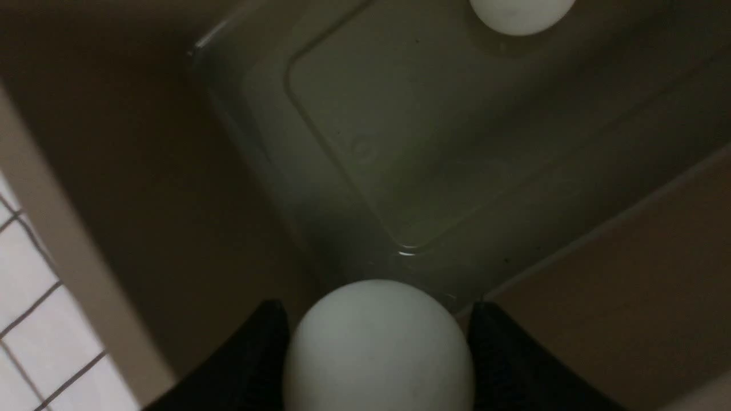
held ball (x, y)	(376, 348)
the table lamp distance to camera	Not in frame
